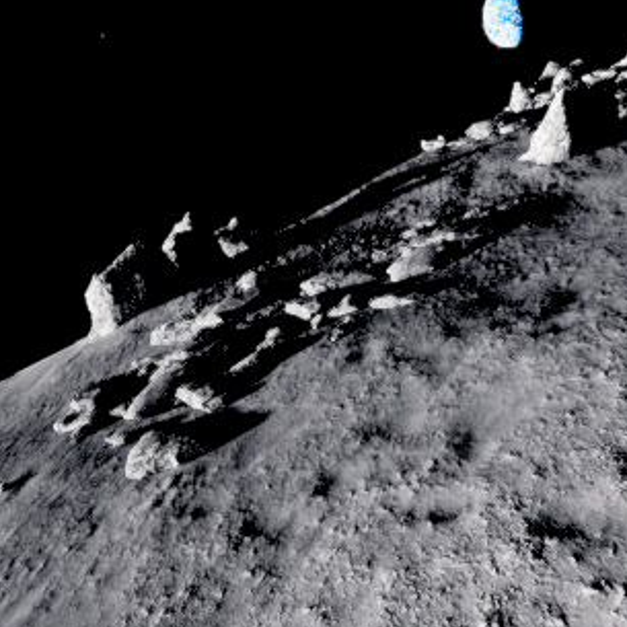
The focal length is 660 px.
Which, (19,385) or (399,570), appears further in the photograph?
(19,385)

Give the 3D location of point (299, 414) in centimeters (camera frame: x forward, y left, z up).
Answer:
(1114, 18, -172)

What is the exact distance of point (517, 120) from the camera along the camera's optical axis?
27163mm

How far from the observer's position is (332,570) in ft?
22.1

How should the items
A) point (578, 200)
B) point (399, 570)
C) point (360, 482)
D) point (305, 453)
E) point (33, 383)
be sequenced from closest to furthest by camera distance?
point (399, 570) < point (360, 482) < point (305, 453) < point (578, 200) < point (33, 383)

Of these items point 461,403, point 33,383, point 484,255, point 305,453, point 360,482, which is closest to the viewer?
point 360,482

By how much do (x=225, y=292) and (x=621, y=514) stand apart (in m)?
17.0

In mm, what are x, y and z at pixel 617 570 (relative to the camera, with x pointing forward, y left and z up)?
(4571, -2309, -1961)

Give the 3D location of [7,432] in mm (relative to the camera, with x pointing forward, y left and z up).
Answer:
(17571, 7352, -3026)

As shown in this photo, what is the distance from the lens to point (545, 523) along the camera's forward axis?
18.1 feet

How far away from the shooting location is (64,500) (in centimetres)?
1239

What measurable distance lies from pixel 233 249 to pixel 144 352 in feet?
34.1

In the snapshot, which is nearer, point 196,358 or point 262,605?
point 262,605

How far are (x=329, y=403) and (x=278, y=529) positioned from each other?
125 inches

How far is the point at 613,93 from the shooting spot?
28961mm

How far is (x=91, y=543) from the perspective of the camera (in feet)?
33.5

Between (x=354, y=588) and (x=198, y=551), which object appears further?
(x=198, y=551)

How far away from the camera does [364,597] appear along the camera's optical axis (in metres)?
6.01

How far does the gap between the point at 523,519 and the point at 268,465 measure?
15.9 feet

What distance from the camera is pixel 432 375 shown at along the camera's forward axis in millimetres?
10131

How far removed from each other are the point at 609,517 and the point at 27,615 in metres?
7.63

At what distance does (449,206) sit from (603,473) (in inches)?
602

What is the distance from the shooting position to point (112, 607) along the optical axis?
824cm
